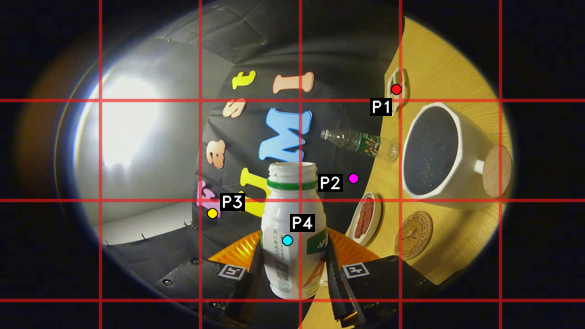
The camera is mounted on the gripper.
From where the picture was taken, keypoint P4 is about 9.0 cm away.
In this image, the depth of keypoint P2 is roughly 68.1 cm.
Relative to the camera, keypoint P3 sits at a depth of 102.8 cm.
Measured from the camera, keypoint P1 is 36.0 cm away.
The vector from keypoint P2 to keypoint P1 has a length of 49.6 cm.
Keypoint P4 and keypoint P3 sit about 120.7 cm from each other.
